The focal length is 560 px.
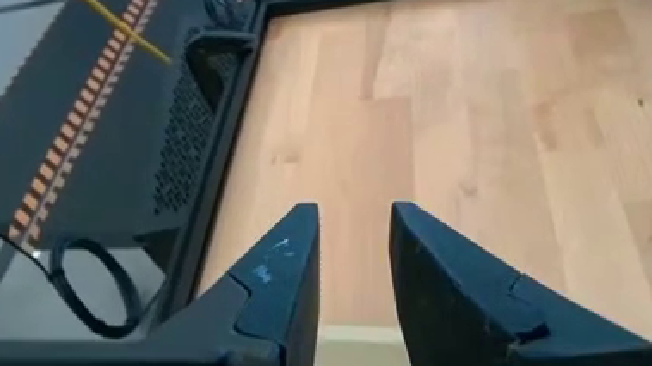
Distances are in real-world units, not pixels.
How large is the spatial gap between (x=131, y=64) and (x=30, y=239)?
32.23 inches

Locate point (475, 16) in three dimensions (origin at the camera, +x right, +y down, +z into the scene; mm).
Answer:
(147, -165, 545)

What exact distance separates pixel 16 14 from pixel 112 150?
4.598 feet

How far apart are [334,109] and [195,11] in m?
2.001

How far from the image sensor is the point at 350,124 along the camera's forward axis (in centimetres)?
49.2

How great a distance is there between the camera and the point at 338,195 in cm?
44.7

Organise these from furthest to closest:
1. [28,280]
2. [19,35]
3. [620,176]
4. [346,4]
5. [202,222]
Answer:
[19,35]
[28,280]
[346,4]
[202,222]
[620,176]

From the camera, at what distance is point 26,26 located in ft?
8.437

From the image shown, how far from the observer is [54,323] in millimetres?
1451

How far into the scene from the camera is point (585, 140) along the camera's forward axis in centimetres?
42.5

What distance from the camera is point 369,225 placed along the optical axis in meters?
0.421

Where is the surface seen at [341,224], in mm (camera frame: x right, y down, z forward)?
(11, 30, 428)

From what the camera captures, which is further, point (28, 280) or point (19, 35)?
point (19, 35)

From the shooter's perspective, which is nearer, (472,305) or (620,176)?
(472,305)

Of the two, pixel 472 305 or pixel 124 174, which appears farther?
pixel 124 174

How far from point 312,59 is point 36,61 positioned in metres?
2.221

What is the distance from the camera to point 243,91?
1.747ft

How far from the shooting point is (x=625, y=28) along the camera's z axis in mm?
488

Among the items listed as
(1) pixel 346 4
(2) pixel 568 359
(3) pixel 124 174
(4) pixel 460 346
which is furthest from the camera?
(3) pixel 124 174

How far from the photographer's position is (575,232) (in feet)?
1.247

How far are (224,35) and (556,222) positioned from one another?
1.187 feet

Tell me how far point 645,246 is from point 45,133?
2.060 m

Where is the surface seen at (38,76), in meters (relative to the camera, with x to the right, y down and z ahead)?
(-1.211, -0.449, 2.258)
